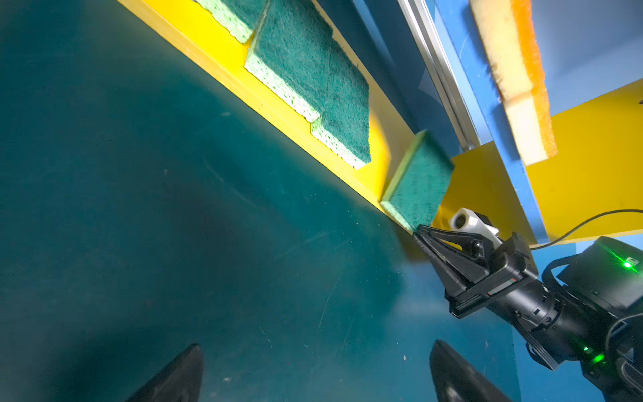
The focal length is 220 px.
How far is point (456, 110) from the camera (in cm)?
42.1
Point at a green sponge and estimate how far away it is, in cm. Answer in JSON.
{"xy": [416, 190], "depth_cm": 29.0}
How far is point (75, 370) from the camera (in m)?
0.092
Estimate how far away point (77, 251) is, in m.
0.100
